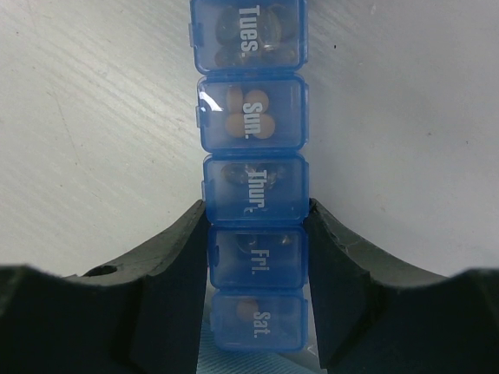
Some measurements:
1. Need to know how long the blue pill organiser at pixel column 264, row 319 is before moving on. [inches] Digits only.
1.5
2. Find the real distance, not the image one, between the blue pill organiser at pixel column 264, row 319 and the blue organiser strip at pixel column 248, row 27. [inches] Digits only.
4.4
